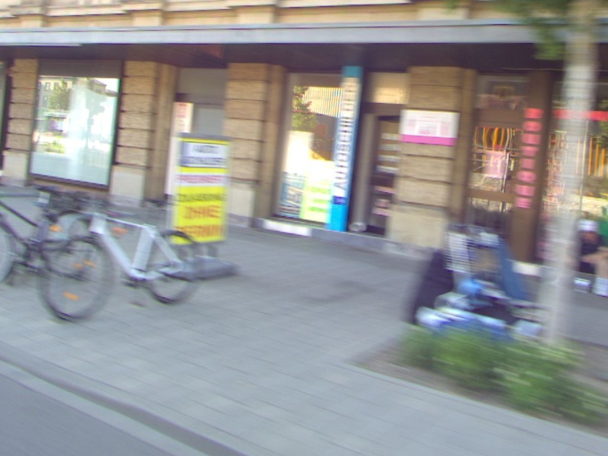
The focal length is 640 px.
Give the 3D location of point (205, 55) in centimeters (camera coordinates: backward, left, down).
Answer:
(-1220, 186, -316)

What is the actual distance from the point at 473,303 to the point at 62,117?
13068 millimetres

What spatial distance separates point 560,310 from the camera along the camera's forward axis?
16.9ft

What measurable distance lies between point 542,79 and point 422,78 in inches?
76.8

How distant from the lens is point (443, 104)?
33.9ft

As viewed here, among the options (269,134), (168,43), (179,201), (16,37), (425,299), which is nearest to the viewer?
(425,299)

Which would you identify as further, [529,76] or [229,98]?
[229,98]

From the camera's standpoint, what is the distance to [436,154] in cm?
1044

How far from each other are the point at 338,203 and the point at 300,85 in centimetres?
386

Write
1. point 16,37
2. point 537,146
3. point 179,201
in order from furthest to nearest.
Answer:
point 16,37 → point 537,146 → point 179,201

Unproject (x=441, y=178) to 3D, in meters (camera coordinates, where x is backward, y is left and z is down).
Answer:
(-10.42, -2.27, -0.78)

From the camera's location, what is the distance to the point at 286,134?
13.1m

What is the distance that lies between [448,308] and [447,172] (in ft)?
15.3

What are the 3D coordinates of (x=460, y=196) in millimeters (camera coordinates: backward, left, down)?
(-10498, -2598, -509)

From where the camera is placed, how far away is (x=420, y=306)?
616 centimetres

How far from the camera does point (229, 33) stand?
10647 millimetres

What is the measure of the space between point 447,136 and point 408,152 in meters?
0.71

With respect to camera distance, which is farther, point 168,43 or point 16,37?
point 16,37

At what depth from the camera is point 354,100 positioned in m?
11.5

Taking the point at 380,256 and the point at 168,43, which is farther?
the point at 168,43

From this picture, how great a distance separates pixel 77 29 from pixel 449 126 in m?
7.57

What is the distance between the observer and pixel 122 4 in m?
14.3

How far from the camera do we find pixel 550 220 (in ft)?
32.9
